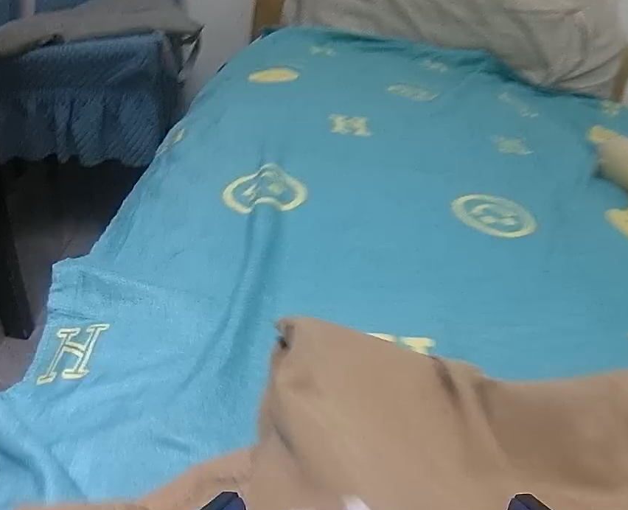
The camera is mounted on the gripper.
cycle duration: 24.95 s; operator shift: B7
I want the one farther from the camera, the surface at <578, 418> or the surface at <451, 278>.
The surface at <451, 278> is further.

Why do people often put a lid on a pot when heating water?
A lid keeps the heat in, so the water boils faster.

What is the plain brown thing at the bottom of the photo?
It is a piece of brown fabric, possibly a blanket or cloth.

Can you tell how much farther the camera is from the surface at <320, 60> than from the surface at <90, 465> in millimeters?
My estimate is 646 millimetres.

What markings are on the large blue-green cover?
It has yellow letter H shapes and rounded emblems on it.

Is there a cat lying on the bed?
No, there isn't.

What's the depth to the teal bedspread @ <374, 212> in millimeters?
The teal bedspread @ <374, 212> sits about 457 millimetres away.

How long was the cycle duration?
The cycle duration was 24.95 seconds.

